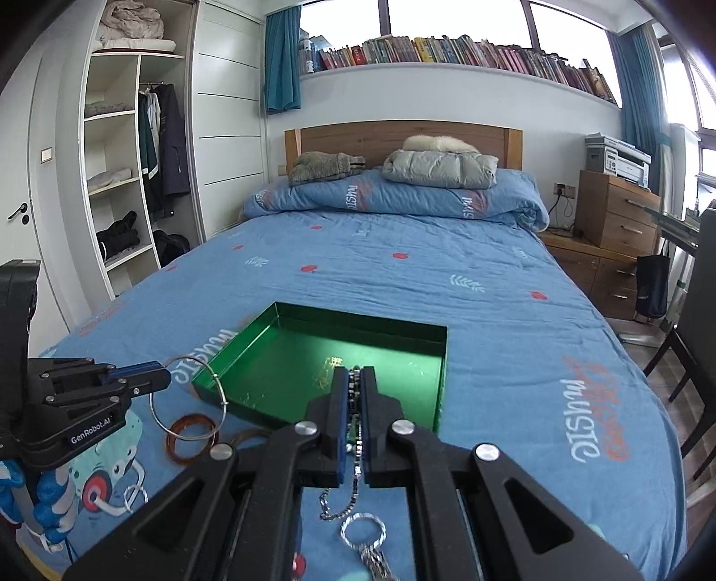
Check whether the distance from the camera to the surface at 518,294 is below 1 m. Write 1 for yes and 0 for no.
1
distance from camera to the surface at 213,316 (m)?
Its depth is about 0.499 m.
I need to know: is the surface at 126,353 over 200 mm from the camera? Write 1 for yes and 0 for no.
1
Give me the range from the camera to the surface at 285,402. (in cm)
Its depth is about 31.6 cm.
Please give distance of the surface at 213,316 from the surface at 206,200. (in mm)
It's about 1231 mm.
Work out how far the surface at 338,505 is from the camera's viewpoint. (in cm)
It's 20.1 cm away.
